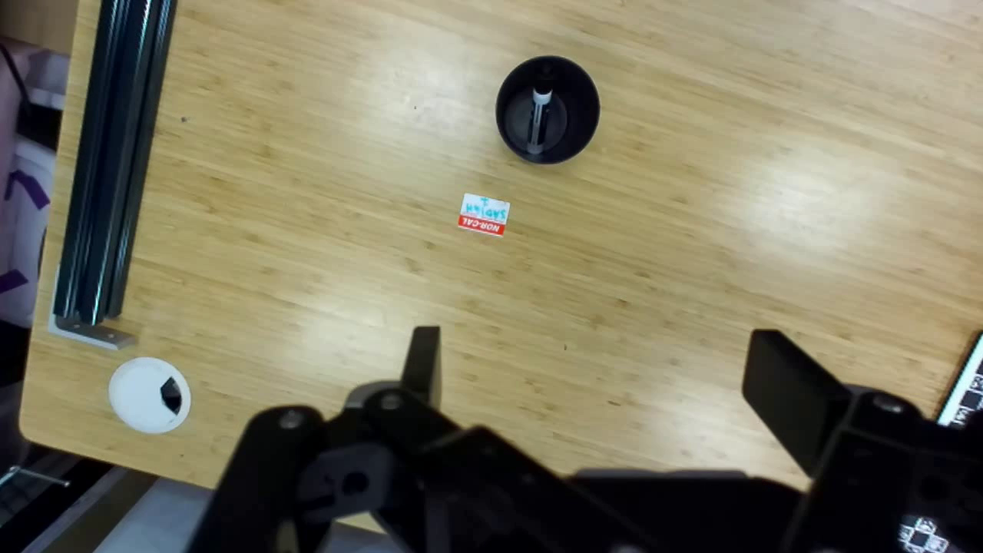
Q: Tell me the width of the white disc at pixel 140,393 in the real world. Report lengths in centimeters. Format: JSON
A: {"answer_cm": 9.6}
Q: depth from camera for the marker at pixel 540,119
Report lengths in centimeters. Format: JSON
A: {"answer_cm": 53.4}
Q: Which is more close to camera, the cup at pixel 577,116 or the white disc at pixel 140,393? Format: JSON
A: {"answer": "cup"}
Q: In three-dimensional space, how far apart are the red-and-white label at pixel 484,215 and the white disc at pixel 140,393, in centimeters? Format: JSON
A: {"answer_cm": 45.4}
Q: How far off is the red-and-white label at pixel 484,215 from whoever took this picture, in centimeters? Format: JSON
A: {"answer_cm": 62.1}
